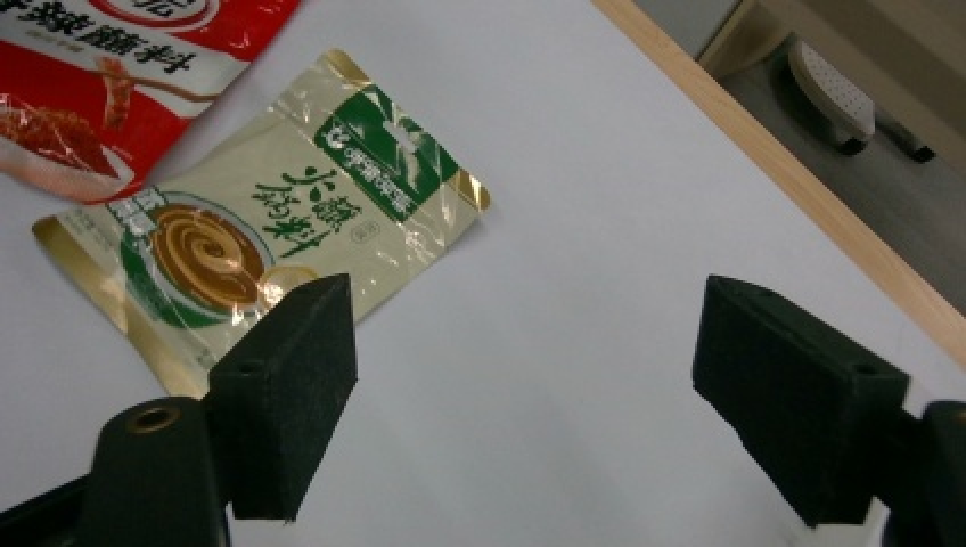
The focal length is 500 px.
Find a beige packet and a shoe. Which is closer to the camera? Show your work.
Beige packet: at (260, 229), depth ≈ 23.4 cm
Shoe: at (832, 96), depth ≈ 153.6 cm
Compare the depths: 23.4 < 153.6
Closer: beige packet
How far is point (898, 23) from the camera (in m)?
1.062
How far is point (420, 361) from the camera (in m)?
0.237
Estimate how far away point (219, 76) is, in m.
0.277
